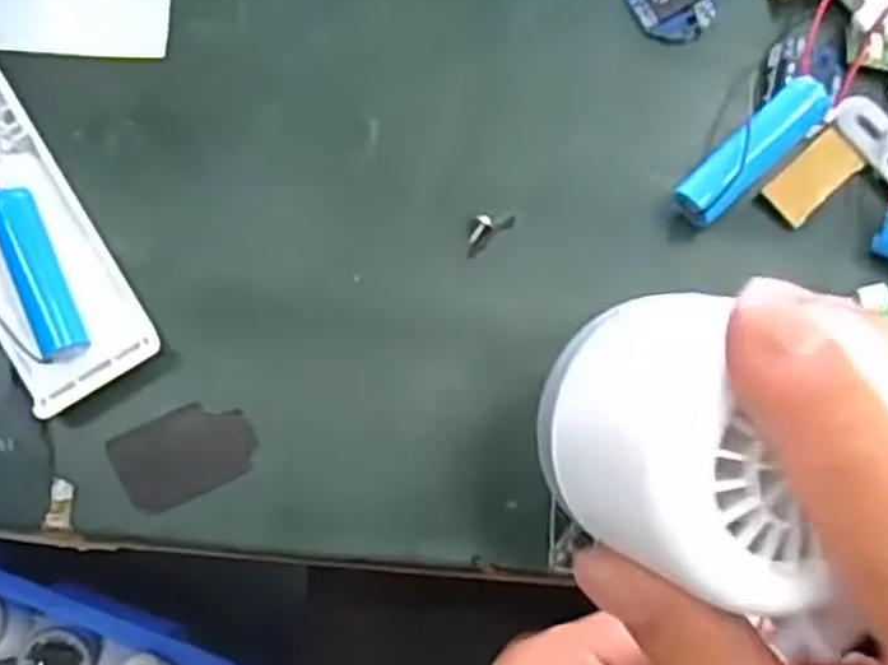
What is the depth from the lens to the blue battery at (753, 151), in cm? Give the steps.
Edges: (684, 217), (825, 87)
Real size across the view ~ 5.6 cm
Apparent size = sqrt((825 - 684)**2 + (217 - 87)**2) = 192 px
Focal length ~ 960 px
Depth = focal length * real size / apparent size = 960 * 5.6 / 192 = 28.0 cm
